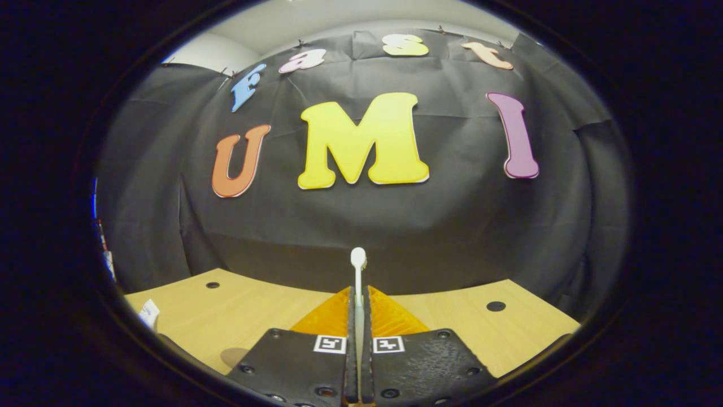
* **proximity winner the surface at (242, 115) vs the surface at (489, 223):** The surface at (489, 223).
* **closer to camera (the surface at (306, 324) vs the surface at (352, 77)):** The surface at (306, 324).
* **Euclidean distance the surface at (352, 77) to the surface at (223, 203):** 68.9 centimetres.
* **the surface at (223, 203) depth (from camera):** 51.5 centimetres.
